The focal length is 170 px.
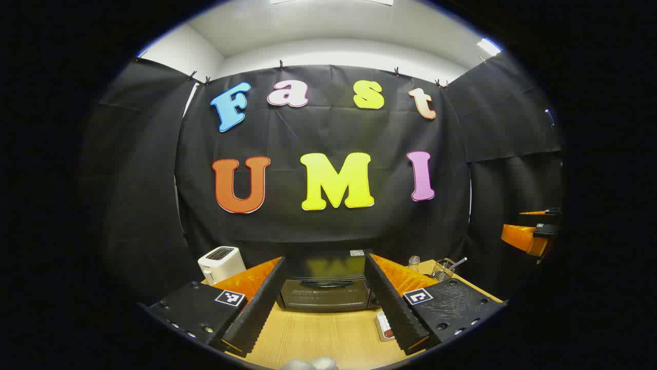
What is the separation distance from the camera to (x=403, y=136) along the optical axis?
726 mm

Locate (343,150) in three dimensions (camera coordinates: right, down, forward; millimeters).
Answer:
(74, -194, 716)

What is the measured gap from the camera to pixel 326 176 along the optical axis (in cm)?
69.2

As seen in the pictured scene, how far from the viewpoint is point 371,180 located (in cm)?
70.2

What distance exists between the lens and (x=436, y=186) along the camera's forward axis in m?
0.707

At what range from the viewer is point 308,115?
2.333 ft

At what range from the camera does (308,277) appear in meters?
0.356

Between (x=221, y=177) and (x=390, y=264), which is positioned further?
(x=221, y=177)

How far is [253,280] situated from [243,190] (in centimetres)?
65.0

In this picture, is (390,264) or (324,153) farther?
(324,153)

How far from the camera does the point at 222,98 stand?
66.8 cm

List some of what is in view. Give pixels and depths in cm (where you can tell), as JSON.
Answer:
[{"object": "wooden table", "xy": [328, 334]}, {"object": "white toaster", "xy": [221, 263], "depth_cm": 43.3}, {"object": "electric oven", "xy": [325, 288], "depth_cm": 34.3}]

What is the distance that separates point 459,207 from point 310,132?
926mm

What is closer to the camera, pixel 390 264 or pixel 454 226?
pixel 390 264

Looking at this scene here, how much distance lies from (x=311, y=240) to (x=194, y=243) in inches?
25.39

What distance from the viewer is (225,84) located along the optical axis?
2.198 feet

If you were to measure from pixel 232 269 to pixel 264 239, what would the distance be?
0.212 m

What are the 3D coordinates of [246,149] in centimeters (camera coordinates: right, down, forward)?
(-37.4, -20.9, 67.7)
